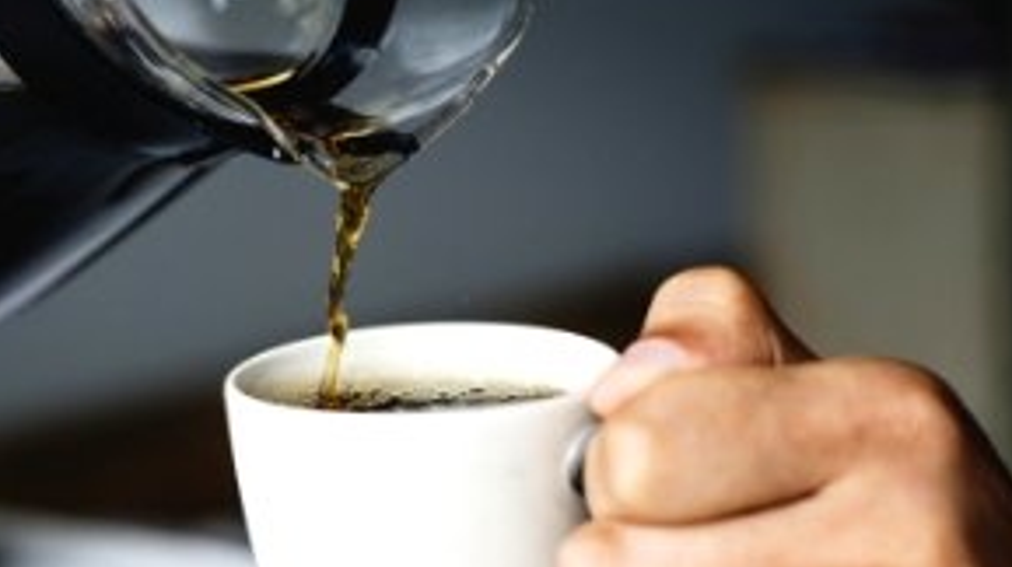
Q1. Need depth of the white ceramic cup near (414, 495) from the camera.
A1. 61.6 centimetres.

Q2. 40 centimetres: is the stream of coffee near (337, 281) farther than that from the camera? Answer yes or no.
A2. Yes.

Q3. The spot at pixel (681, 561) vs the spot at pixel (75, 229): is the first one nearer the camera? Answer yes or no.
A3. Yes.

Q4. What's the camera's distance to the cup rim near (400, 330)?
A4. 67.5 centimetres.

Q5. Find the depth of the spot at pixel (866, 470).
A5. 59.5 centimetres.

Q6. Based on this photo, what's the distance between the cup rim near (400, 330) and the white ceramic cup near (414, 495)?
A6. 6.6 centimetres.

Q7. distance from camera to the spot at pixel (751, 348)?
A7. 65.0 centimetres.

